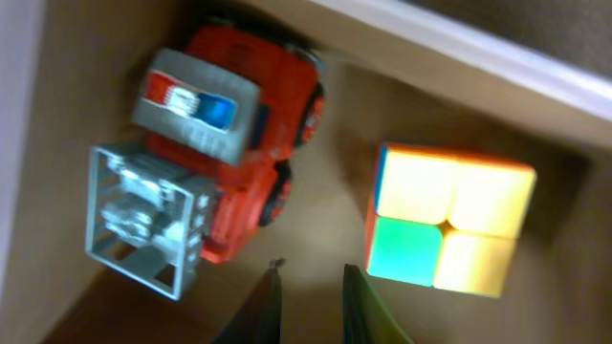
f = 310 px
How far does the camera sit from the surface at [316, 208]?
around 17.1 cm

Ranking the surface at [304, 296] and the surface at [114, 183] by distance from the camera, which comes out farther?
the surface at [304, 296]

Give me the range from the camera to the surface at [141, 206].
around 9.9 cm

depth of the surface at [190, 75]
around 10.0 cm

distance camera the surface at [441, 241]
around 10.6 cm

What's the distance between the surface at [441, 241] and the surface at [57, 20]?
around 13.1 cm

